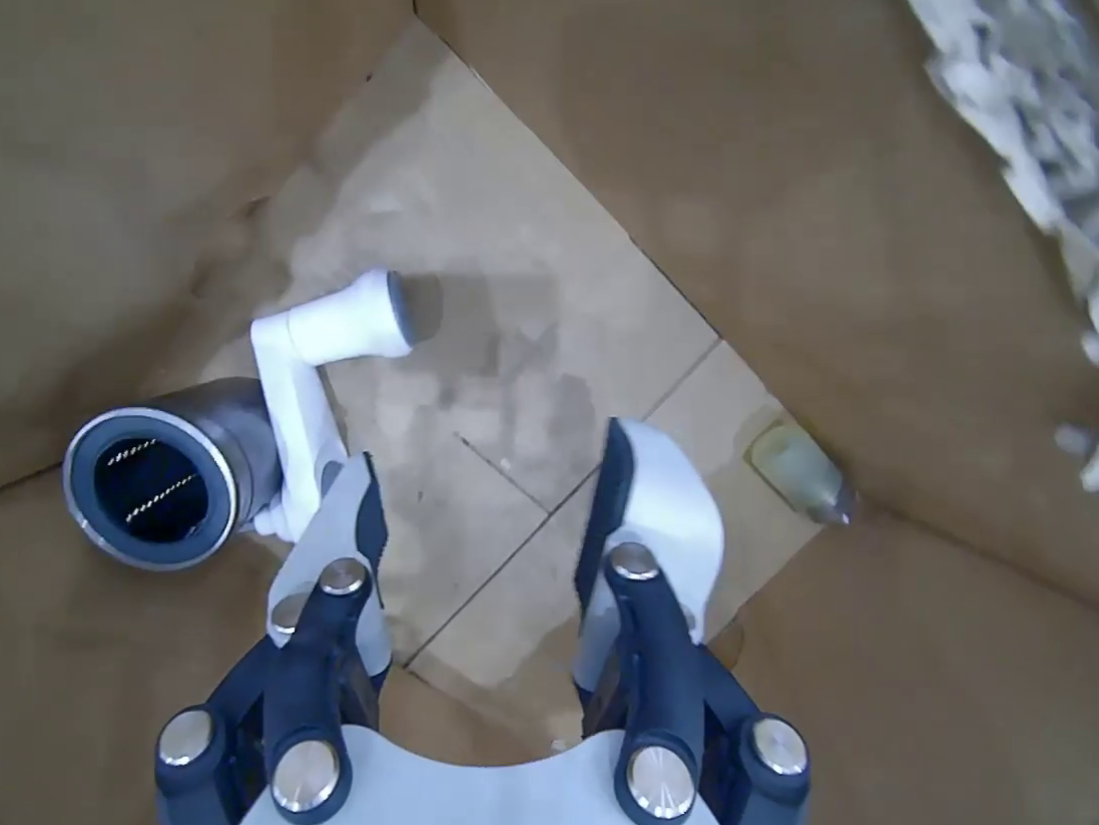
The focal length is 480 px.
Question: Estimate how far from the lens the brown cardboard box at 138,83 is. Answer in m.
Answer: ~0.102 m

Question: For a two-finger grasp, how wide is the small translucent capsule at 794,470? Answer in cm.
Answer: ~2.8 cm

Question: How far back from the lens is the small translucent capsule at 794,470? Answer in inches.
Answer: ~8.2 in

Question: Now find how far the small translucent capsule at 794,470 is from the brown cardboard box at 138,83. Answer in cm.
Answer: ~25.5 cm

